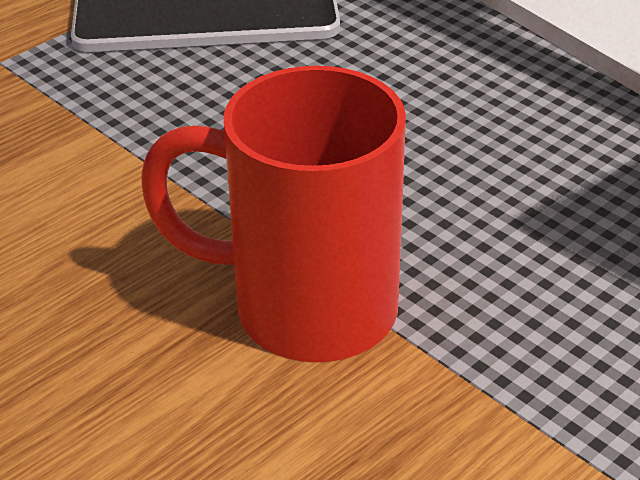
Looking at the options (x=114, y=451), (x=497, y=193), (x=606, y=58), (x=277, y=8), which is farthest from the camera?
(x=277, y=8)

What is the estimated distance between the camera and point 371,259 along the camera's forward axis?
1.526ft

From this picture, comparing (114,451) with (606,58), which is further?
(606,58)

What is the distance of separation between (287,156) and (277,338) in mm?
73

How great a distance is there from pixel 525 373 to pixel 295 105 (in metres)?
0.137

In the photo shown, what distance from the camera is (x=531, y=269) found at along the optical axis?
0.530 meters

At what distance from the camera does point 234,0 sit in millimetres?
688

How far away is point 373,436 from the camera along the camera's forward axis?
462 millimetres

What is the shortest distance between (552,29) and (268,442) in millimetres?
309

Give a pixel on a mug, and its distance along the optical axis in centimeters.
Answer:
(302, 217), 44.3 centimeters

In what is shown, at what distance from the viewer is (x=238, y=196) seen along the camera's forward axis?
1.498 ft

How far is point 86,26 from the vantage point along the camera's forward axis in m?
0.669

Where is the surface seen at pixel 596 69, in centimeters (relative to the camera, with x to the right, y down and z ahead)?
(14.3, -8.8, 64.6)

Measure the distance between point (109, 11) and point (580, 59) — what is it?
10.00 inches

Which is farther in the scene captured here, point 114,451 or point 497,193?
point 497,193

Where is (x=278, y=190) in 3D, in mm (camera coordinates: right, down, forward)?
(-15, -17, 438)

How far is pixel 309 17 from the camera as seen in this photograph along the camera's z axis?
67.3cm

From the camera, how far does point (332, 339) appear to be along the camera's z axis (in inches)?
19.02
